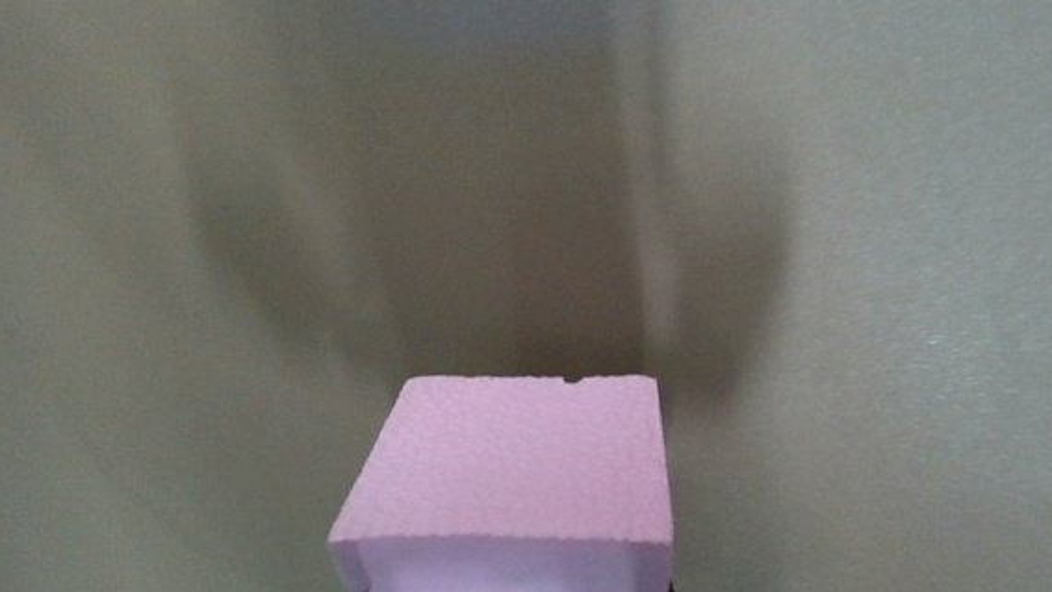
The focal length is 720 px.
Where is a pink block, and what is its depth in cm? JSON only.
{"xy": [501, 533], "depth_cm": 11.9}
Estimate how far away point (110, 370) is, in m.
0.218
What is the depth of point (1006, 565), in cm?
17.9
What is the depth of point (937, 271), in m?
0.156
